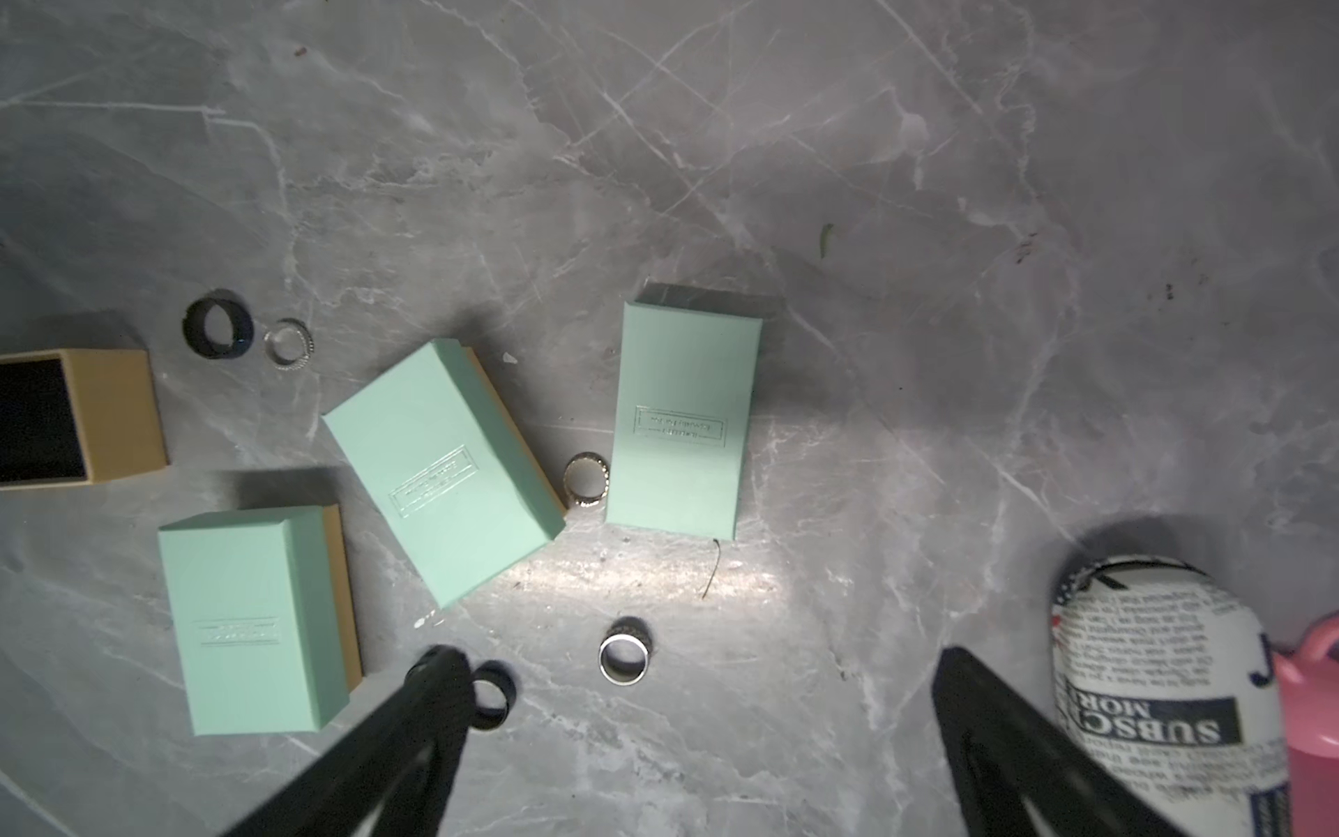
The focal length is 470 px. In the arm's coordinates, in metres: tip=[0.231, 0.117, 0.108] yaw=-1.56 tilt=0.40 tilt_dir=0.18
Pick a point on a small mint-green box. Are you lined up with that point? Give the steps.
Small mint-green box: at (253, 568)
Going straight down, the gripper lands at: (707, 535)
Error right in the picture ~ -0.172 m
Error up in the picture ~ -0.013 m
Picture right, in the arm's axes = (cos(yaw), sin(yaw)) = (cos(-1.56), sin(-1.56)) = (0.011, -1.000)
Picture up, in the arm's axes = (-sin(yaw), cos(yaw)) = (1.000, 0.011)
Move = error right * picture right + error up * picture up = -0.172 * (0.011, -1.000) + (-0.013) * (1.000, 0.011) = (-0.015, 0.172) m
New position = tip + move = (0.231, 0.117) + (-0.015, 0.172) = (0.216, 0.289) m
Length of the move = sqrt((-0.015)**2 + 0.172**2) = 0.173 m
Lined up (within 0.02 m)? 0.173 >= 0.02, so no
